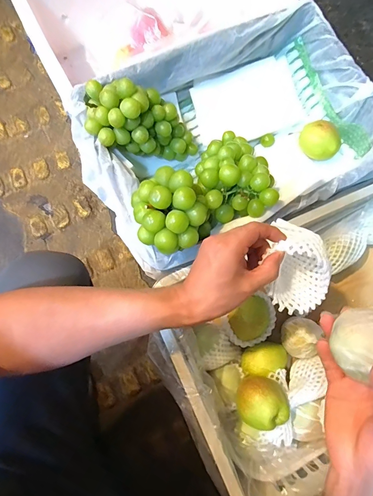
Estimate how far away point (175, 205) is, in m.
0.380
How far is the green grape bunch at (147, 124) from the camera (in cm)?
52.1
